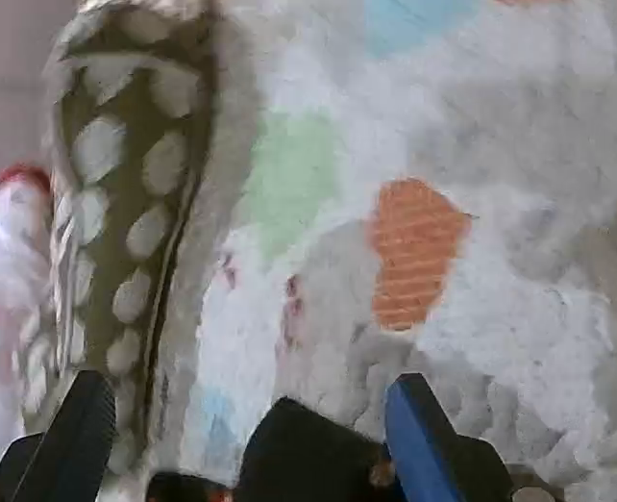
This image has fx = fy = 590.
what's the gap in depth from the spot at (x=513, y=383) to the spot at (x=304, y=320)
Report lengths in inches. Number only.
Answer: 4.6
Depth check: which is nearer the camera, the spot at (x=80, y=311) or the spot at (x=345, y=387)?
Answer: spot at (x=345, y=387)
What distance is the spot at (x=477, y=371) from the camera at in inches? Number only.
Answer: 7.6
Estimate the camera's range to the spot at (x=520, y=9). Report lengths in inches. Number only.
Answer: 7.3
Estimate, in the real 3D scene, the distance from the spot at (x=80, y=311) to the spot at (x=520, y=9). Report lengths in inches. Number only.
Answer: 13.9
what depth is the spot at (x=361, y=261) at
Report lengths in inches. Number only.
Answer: 10.1
